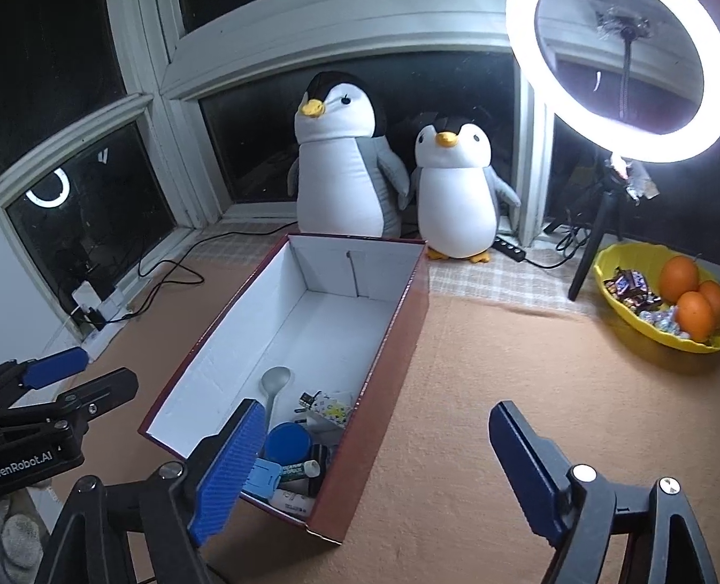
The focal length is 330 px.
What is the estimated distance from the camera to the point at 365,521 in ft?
0.80

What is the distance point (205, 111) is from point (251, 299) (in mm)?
535

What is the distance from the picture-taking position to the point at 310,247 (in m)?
0.43

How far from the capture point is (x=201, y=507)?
6.1 cm

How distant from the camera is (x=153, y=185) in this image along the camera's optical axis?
0.65 metres

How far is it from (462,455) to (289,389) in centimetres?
20.7

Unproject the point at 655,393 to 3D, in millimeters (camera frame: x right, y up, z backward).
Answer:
(350, -113, -259)

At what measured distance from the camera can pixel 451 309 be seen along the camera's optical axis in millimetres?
422

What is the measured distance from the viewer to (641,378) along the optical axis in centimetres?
28.0

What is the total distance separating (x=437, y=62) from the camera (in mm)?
406

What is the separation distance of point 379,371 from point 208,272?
0.47 meters

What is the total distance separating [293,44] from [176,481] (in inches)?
21.83

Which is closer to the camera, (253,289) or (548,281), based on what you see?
(253,289)

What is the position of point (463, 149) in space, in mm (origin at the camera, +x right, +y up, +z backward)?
(134, 190, -393)

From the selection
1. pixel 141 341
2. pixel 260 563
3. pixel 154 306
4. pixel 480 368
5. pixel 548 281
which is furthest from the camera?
pixel 154 306

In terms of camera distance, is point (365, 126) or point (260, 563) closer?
point (260, 563)

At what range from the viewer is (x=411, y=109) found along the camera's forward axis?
480mm

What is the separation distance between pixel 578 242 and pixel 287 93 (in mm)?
557

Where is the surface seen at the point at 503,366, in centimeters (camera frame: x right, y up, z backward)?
(16.2, -8.3, -34.2)

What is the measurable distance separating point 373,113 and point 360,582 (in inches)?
21.99

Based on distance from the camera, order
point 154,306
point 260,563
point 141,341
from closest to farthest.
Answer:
1. point 260,563
2. point 141,341
3. point 154,306

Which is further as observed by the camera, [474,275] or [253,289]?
[474,275]

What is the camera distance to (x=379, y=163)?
1.514 ft
